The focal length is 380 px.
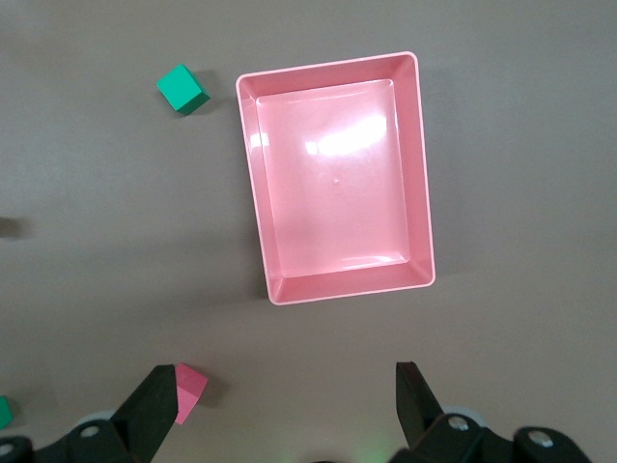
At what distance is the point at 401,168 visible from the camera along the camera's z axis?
0.598 metres

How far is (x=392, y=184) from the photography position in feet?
1.978

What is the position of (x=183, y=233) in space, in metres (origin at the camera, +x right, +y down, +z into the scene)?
(-0.208, 0.003, 0.625)

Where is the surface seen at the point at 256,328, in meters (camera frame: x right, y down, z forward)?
(-0.091, 0.168, 0.651)

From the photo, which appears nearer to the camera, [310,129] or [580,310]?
[310,129]

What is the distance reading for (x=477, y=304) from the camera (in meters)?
0.636

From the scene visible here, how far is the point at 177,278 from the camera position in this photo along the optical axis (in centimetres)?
63.9

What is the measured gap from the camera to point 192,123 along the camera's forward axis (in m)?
0.595

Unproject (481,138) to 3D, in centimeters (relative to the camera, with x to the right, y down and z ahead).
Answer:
(27.5, -14.8, 59.0)

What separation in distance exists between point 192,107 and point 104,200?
21.6 cm

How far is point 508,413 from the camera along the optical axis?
2.195 feet

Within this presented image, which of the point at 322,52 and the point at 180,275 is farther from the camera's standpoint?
the point at 180,275

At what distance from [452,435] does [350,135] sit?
1.754 ft

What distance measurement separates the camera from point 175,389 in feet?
0.491

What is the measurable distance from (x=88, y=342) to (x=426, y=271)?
592mm

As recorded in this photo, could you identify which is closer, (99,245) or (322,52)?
(322,52)

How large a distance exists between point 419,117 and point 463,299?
326 mm

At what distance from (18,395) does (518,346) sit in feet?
2.969

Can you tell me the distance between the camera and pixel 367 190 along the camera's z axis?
60.6 cm

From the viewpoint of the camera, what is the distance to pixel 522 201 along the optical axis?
606 millimetres

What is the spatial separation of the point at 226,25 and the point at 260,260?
37.2cm
